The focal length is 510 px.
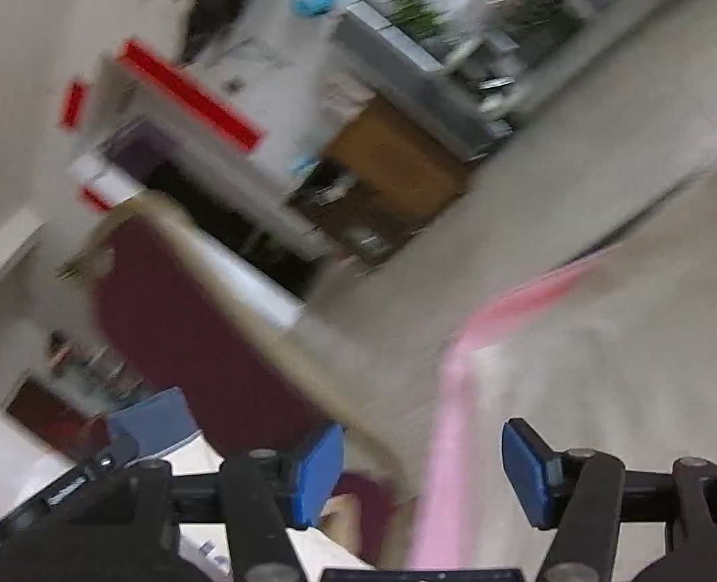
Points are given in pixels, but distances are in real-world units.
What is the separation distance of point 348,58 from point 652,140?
1.43 m

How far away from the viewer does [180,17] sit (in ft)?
7.83

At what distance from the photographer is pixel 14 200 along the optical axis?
11.331 feet

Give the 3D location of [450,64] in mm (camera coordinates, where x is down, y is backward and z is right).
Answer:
(-969, -2009, 367)

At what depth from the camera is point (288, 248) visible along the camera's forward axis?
4.03 m

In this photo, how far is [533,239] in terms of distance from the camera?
151.7 cm

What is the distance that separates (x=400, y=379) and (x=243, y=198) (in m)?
2.31

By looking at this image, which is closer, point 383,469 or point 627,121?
point 383,469

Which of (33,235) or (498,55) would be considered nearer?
(498,55)

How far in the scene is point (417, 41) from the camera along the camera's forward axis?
2088 mm

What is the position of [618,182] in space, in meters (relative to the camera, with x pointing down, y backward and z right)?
(-0.314, -1.282, 0.720)

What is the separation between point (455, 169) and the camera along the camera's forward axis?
2278 mm

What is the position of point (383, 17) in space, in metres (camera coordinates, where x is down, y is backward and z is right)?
(-1.226, -2.063, 0.079)

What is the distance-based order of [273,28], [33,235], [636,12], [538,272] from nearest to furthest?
[538,272]
[636,12]
[273,28]
[33,235]

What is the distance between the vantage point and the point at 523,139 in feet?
6.79

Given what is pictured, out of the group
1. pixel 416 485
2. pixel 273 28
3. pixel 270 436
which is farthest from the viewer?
pixel 273 28

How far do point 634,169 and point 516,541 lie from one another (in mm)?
1209

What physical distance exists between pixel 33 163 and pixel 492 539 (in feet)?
14.03

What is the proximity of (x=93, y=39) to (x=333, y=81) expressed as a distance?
1708mm

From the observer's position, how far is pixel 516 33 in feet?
6.36

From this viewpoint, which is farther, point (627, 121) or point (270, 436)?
point (627, 121)

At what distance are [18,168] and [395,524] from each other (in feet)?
13.33

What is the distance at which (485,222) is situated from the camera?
6.187ft
